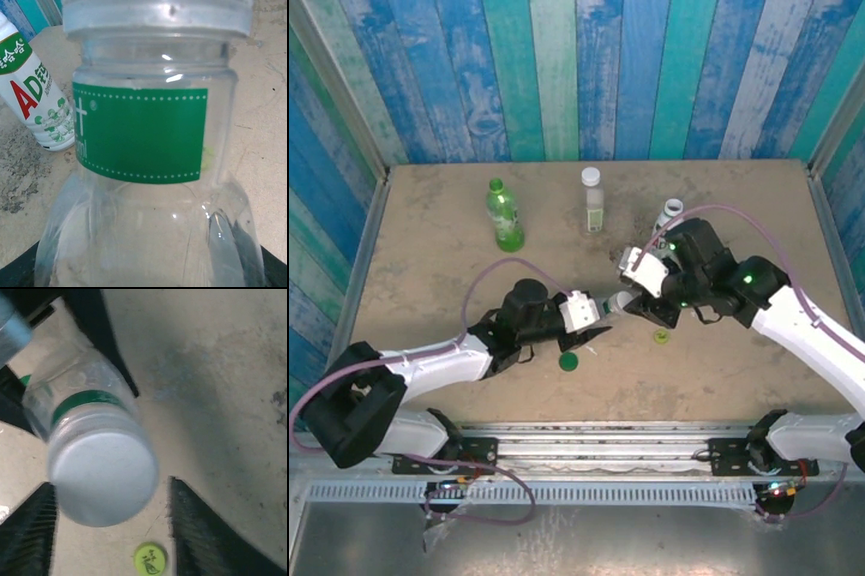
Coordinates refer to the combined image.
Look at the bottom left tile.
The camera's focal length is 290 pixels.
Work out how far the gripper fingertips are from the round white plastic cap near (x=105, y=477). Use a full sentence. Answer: The distance from the fingertips to the round white plastic cap near (x=105, y=477) is 0.7 cm.
